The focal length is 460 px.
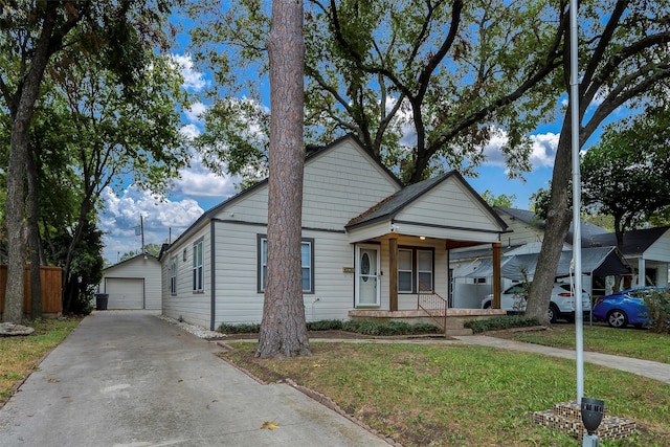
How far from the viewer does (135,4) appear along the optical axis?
13.5 m

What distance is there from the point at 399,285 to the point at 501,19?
10.8 metres

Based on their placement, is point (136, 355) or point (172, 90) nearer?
point (136, 355)

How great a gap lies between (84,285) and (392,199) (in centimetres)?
1631

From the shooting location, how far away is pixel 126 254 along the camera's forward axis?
5781cm

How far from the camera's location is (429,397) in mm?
4840

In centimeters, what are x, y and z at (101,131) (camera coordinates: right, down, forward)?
(-916, -361, 1788)

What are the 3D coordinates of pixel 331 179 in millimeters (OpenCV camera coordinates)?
(-110, -1316, 13656)

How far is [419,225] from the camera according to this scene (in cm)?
1257

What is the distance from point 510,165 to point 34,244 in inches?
737

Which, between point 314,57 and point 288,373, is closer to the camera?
point 288,373

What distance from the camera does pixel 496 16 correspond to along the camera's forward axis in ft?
58.6

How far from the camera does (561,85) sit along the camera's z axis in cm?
1639

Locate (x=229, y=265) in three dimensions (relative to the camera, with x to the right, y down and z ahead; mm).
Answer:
(-2736, 1089, 11867)

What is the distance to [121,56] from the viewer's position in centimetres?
1304

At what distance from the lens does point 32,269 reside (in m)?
14.1

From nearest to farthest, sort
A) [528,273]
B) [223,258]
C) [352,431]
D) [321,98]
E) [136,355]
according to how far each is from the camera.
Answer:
[352,431] → [136,355] → [223,258] → [528,273] → [321,98]

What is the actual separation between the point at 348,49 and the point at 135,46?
7597mm

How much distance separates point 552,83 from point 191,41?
13615 mm

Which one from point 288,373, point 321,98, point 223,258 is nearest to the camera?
point 288,373

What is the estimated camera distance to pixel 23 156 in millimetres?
12148

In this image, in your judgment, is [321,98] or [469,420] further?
[321,98]

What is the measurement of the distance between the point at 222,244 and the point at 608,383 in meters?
8.88
